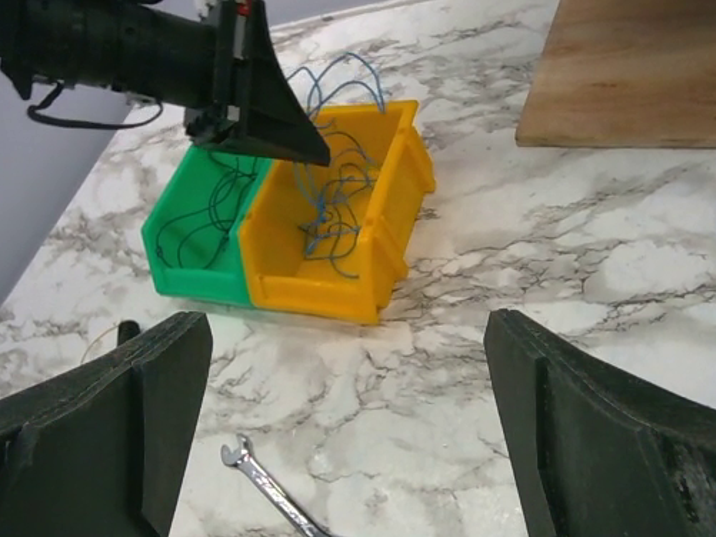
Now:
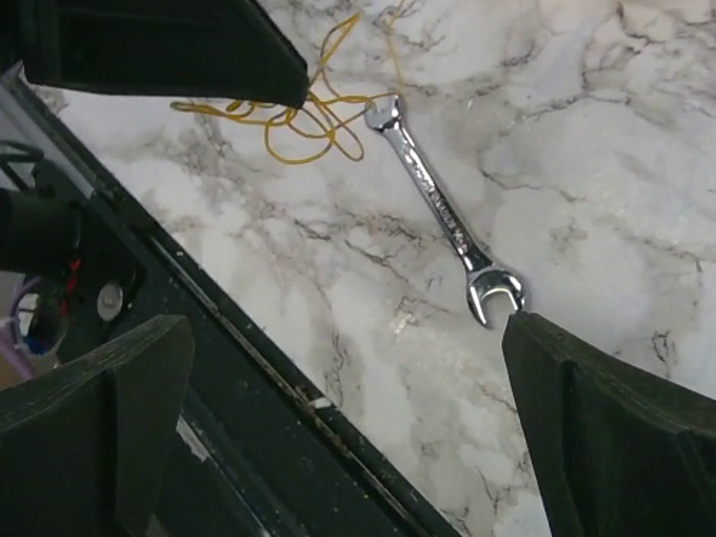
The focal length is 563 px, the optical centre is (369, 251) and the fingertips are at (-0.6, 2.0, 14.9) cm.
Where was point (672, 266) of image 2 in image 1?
[440, 500]
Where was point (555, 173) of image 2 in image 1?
[357, 462]
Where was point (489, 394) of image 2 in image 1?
out of view
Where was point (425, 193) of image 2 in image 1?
[275, 502]
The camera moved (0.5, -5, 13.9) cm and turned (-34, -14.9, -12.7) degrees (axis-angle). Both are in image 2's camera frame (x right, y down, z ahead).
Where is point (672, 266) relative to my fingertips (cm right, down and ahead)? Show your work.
Same point in image 1: (440, 500)
Lens distortion: small
Without the rotation = (440, 500) rotated by (34, 14.9, 12.7) degrees = (568, 181)
Shift in x = 568 − 672 = -104 px
Pixels from centre = 568 − 369 = 199 px
Depth = (focal length × move right − pixels from centre × move ahead) ÷ shift = (563 × 0.5 − 199 × 13.9) ÷ (-104) = (281.5 − 2766.1) ÷ (-104) = -2484.6 ÷ (-104) = 23.9 cm
Right of the camera = (x − centre x) × depth ÷ focal length = (672 − 369) × 23.9 ÷ 563 = 12.9 cm
Down from the camera = (y − centre y) × depth ÷ focal length = (266 − 251) × 23.9 ÷ 563 = 0.6 cm
From the fingertips = (right, down, depth) − fingertips = (12.9, 0.6, 23.9) − (-0.6, 2.0, 14.9) = (13.5, -1.4, 9.0) cm
Is that point where the fingertips would close? no
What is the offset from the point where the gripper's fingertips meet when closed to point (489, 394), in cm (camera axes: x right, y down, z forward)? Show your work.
Same point in image 1: out of view, so can't triangulate
Estimated depth ≈ 26.2 cm
Right of the camera = (x − centre x) × depth ÷ focal length = (489 − 369) × 26.2 ÷ 563 = 5.6 cm
Down from the camera = (y − centre y) × depth ÷ focal length = (394 − 251) × 26.2 ÷ 563 = 6.7 cm
From the fingertips = (right, down, depth) − fingertips = (5.6, 6.7, 26.2) − (-0.6, 2.0, 14.9) = (6.2, 4.7, 11.3) cm
Is that point where the fingertips would close? no
